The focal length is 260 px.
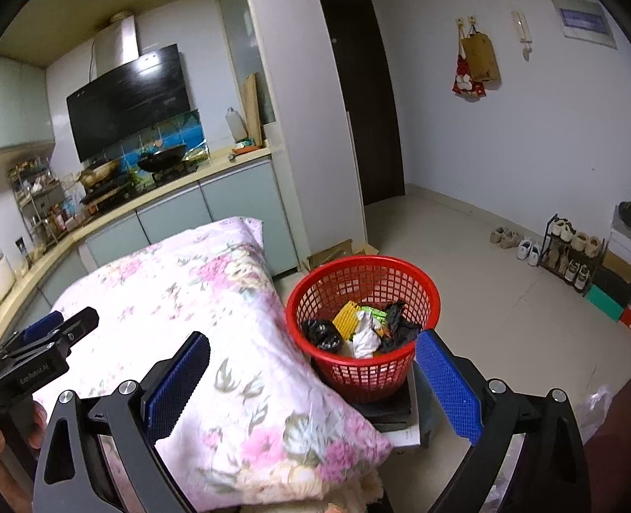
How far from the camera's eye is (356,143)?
79.45 inches

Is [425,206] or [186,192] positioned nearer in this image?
[186,192]

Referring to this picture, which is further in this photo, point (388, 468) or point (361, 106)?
point (361, 106)

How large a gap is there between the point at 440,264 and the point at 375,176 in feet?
3.801

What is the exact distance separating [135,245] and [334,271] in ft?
3.846

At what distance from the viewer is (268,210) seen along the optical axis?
1339 mm

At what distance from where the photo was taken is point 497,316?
95.9cm

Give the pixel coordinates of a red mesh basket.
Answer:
[363,322]

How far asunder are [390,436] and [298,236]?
1059 mm

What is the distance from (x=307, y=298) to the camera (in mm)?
386

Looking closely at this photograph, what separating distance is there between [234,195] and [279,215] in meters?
0.278

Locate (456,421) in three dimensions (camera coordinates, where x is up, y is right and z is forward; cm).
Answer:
(-5.4, 4.7, 6.3)

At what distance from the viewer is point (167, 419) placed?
6.2cm

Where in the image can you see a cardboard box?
(336, 251)

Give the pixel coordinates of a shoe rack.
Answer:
(573,251)

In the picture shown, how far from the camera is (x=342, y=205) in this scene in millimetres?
1202

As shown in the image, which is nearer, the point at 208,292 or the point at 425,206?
the point at 208,292

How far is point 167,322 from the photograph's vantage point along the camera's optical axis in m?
0.335

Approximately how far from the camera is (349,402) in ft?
1.225

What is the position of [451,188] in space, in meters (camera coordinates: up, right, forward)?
(0.578, 1.148, 1.898)
